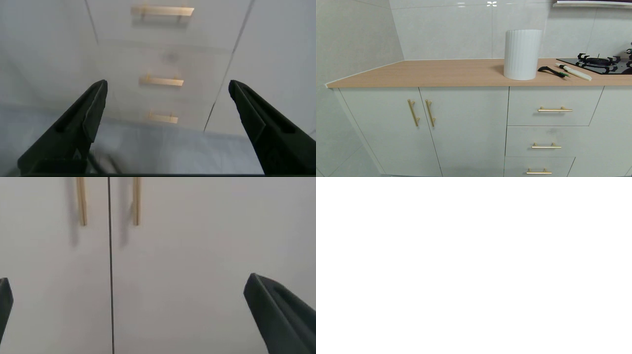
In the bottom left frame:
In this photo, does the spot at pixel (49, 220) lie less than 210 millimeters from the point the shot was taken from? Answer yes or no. No
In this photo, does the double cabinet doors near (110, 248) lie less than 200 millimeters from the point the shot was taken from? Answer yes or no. No
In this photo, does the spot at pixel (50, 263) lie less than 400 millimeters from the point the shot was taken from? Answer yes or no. No
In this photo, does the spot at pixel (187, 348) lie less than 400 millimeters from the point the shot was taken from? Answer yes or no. No
